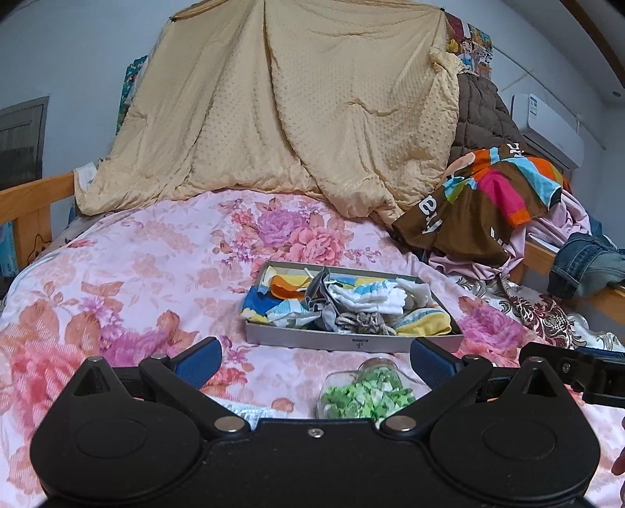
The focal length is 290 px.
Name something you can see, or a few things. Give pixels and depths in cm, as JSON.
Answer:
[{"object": "blanket", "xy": [297, 117], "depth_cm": 89.4}]

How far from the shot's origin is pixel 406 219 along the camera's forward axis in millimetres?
750

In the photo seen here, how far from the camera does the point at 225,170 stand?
0.755m

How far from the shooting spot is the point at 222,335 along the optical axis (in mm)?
399

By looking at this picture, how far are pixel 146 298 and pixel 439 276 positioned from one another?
59.4 centimetres

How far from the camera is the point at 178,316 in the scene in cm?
36.5

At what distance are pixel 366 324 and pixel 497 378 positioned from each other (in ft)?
1.158

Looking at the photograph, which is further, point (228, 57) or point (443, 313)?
point (228, 57)

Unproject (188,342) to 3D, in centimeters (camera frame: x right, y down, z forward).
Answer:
(-16.9, 9.6, 35.3)

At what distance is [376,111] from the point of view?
975mm

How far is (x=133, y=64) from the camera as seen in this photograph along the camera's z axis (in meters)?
0.851

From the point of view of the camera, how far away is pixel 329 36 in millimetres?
936

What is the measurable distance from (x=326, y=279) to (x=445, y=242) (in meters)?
0.384

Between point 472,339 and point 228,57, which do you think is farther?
point 228,57

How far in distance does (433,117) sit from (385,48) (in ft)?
1.697

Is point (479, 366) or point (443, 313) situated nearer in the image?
point (479, 366)

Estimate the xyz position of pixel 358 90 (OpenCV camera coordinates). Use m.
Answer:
(0.163, -0.698, 0.976)

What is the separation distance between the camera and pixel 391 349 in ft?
1.407
